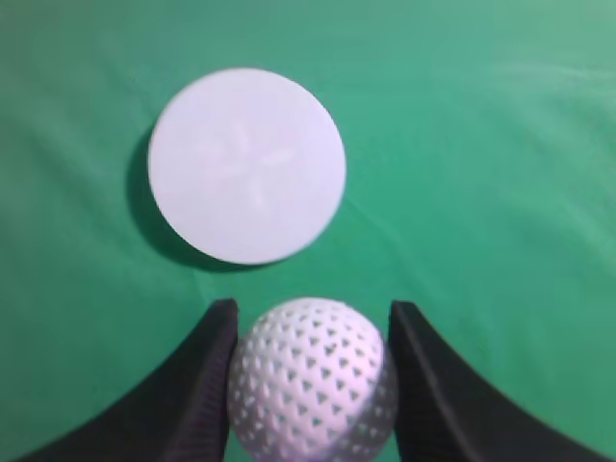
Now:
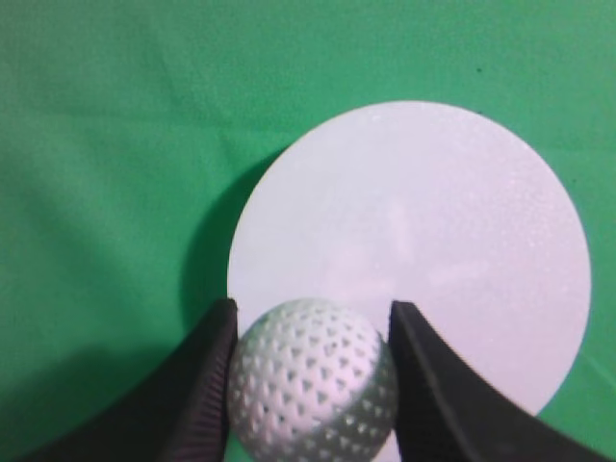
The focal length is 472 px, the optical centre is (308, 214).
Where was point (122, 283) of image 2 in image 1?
[85, 189]
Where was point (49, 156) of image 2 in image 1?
[37, 121]
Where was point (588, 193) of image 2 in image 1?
[341, 112]
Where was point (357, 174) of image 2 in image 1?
[216, 110]
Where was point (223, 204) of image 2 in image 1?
[144, 138]
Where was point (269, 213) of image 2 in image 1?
[168, 135]
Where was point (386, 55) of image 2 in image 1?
[231, 48]
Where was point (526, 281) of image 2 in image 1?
[311, 159]
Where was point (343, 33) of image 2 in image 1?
[206, 38]
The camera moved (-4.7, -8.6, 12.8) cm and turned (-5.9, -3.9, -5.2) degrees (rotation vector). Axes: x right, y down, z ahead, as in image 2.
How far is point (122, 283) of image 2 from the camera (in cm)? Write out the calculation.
In image 1: (85, 189)
Lens distortion: small
Without the rotation = (85, 189) rotated by (5.9, 3.9, 5.2) degrees = (126, 123)
Shift in y = 123 - 283 = -160 px
Pixels from centre = 123 - 214 = -91 px
Depth = (focal length * move down - pixels from centre * move ahead) / shift = (472 * (-8.6) - (-91) * 12.8) / (-160) = (-4059.2 - (-1164.8)) / (-160) = -2894.4 / (-160) = 18.1 cm
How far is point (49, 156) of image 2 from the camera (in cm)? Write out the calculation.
In image 1: (37, 121)
Lens distortion: small
Without the rotation = (37, 121) rotated by (5.9, 3.9, 5.2) degrees = (83, 51)
Shift in y = 51 - 156 = -105 px
Pixels from centre = 51 - 214 = -163 px
Depth = (focal length * move down - pixels from centre * move ahead) / shift = (472 * (-8.6) - (-163) * 12.8) / (-105) = (-4059.2 - (-2086.4)) / (-105) = -1972.8 / (-105) = 18.8 cm
